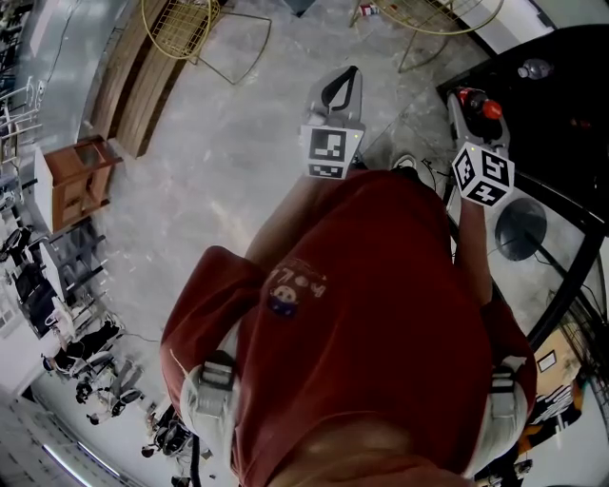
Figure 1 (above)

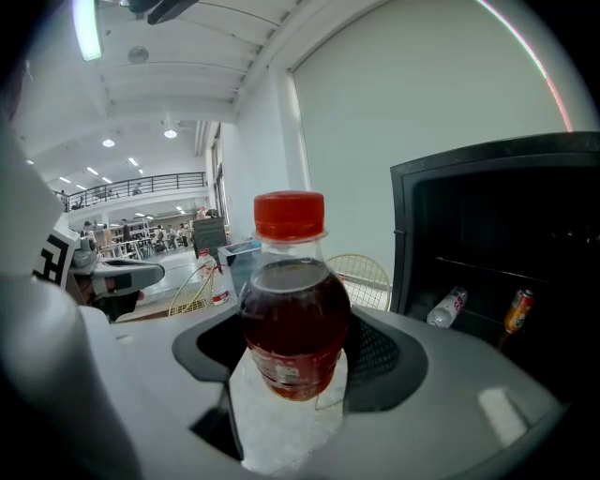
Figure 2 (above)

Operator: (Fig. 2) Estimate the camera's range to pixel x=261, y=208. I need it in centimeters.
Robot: Roughly 7.6 centimeters.
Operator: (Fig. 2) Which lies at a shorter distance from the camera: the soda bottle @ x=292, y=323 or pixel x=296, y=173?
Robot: The soda bottle @ x=292, y=323.
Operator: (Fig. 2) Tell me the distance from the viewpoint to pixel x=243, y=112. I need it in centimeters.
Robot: Roughly 163.5 centimeters.
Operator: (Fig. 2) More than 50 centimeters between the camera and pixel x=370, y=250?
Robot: Yes.
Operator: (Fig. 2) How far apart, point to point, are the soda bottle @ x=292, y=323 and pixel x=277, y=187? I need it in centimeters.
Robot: Roughly 127.4 centimeters.
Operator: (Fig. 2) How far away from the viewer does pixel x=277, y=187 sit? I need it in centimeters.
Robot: Roughly 124.5 centimeters.
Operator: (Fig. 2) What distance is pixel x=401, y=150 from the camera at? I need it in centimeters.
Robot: Roughly 59.9 centimeters.
